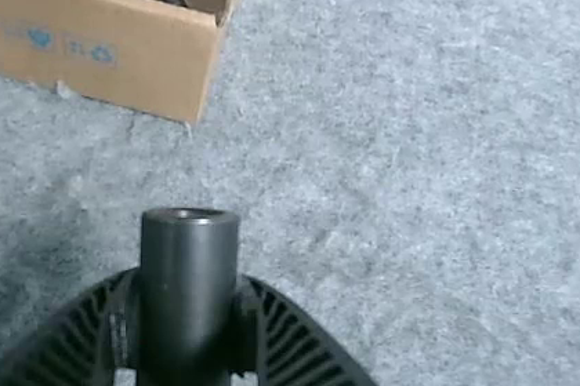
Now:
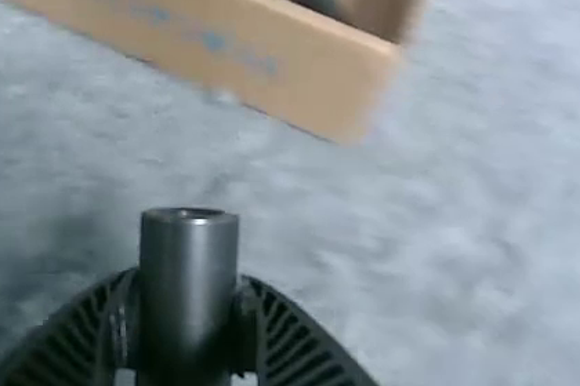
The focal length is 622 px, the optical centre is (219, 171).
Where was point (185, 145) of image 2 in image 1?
[25, 146]
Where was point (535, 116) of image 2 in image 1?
[374, 67]
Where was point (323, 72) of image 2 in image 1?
[147, 52]
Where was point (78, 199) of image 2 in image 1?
out of view
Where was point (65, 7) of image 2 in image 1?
out of view
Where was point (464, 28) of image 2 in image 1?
out of view
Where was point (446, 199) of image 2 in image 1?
[294, 158]
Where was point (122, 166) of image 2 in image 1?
out of view
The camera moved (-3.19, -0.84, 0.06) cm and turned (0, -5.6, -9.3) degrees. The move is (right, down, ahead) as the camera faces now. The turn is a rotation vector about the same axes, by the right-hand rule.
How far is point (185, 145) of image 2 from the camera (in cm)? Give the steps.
Same point in image 1: (25, 146)
Lens distortion: small
With the camera's turn undone = (25, 146) rotated by (0, 5.6, 9.3) degrees = (96, 121)
Shift in x = 96 - 185 = -89 px
Pixels from centre = 96 - 219 = -123 px
Depth = (focal length * move right - pixels from centre * move ahead) / shift = (622 * (-3.19) - (-123) * 0.06) / (-89) = (-1984.18 - (-7.38)) / (-89) = -1976.8 / (-89) = 22.2 cm
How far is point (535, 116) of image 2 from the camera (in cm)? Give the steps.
Same point in image 1: (374, 67)
Lens distortion: small
With the camera's turn undone = (374, 67) rotated by (0, 5.6, 9.3) degrees = (456, 96)
Shift in x = 456 - 535 = -79 px
Pixels from centre = 456 - 219 = 237 px
Depth = (focal length * move right - pixels from centre * move ahead) / shift = (622 * (-3.19) - 237 * 0.06) / (-79) = (-1984.18 - 14.22) / (-79) = -1998.4 / (-79) = 25.3 cm
